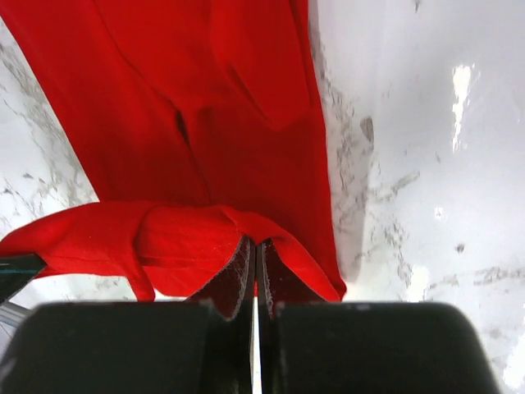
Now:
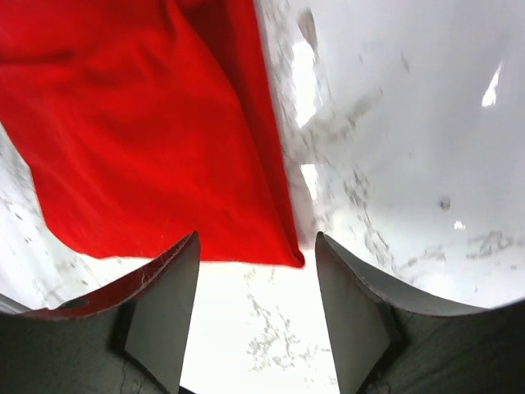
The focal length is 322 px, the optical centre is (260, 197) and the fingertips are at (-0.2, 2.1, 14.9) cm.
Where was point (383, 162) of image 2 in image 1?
[416, 218]
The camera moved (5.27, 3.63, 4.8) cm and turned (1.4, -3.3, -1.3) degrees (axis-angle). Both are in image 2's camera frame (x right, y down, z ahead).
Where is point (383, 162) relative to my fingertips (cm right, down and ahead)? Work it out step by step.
Match in image 1: (416, 218)
Lens distortion: small
Corrected for the turn = (416, 218) rotated by (-1.4, 3.3, 1.3) degrees = (439, 231)
Shift in y = 231 - 162 = 69 px
Pixels from centre = 231 - 197 = 34 px
Depth = (focal length * move down - pixels from centre * move ahead) / shift = (322 * 3.63 - 34 * 4.8) / 69 = (1168.86 - 163.2) / 69 = 1005.66 / 69 = 14.6 cm
Right of the camera = (x - centre x) * depth / focal length = (383 - 260) * 14.6 / 322 = 5.6 cm
Down from the camera = (y - centre y) * depth / focal length = (162 - 197) * 14.6 / 322 = -1.6 cm
Offset = (right, down, depth) - fingertips = (5.6, -1.6, 14.6) - (-0.2, 2.1, 14.9) = (5.8, -3.7, -0.3) cm
If I closed now, would that point be between the fingertips? no
